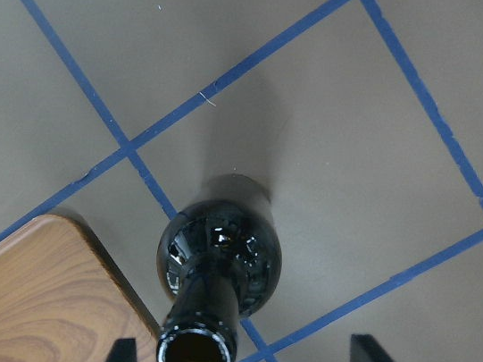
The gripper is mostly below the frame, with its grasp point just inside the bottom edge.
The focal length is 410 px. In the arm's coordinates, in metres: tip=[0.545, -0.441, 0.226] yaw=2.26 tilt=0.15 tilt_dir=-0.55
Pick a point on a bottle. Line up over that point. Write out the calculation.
Bottle: pixel (220, 258)
Spot straight below the gripper: (248, 302)
Error right in the picture ≈ -0.014 m
Error up in the picture ≈ 0.023 m
Picture right, in the arm's axes = (cos(yaw), sin(yaw)) = (cos(2.26), sin(2.26)) = (-0.636, 0.772)
Picture up, in the arm's axes = (-sin(yaw), cos(yaw)) = (-0.772, -0.636)
Move = error right × picture right + error up × picture up = -0.014 × (-0.636, 0.772) + 0.023 × (-0.772, -0.636) = (-0.009, -0.025) m
Target = tip + move = (0.545, -0.441) + (-0.009, -0.025) = (0.536, -0.466) m
Distance to move = √((-0.009)² + (-0.025)²) = 0.027 m
Lined up to begin with (within 0.02 m)? 0.027 ≥ 0.02, so no
